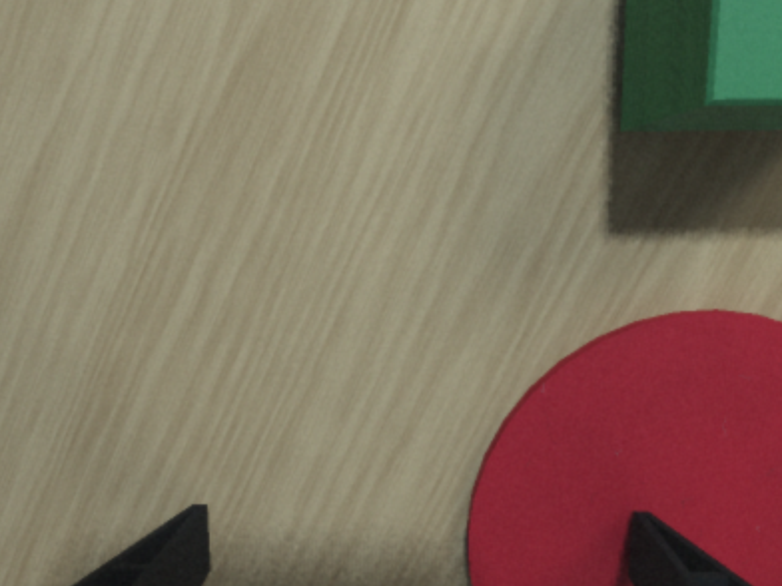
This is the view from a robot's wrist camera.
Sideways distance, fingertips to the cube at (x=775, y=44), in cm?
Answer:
right by 5 centimetres
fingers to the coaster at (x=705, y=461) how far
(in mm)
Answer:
approximately 63 millimetres
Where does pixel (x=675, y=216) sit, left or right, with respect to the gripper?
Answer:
right
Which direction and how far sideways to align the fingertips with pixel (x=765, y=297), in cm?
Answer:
right by 7 centimetres
